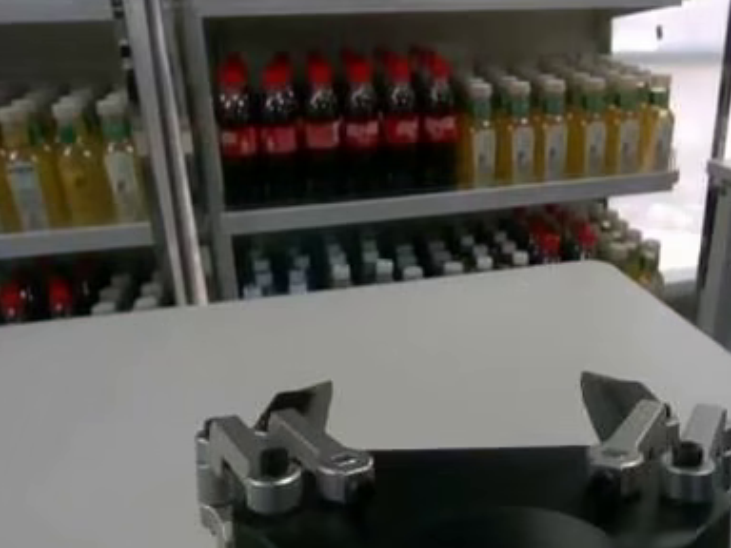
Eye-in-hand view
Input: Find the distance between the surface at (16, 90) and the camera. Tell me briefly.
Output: The surface at (16, 90) sits about 1.22 metres away.
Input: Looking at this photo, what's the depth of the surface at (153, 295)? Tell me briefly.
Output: That's 1.20 metres.
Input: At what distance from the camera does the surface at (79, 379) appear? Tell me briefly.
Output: Maybe 0.51 metres.
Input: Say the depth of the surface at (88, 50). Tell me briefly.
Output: I'd say 1.33 metres.
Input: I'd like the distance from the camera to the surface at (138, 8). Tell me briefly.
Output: It's about 0.89 metres away.
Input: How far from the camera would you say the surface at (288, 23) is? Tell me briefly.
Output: I'd say 1.33 metres.
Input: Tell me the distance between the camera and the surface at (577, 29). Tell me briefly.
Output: Estimated at 1.44 metres.
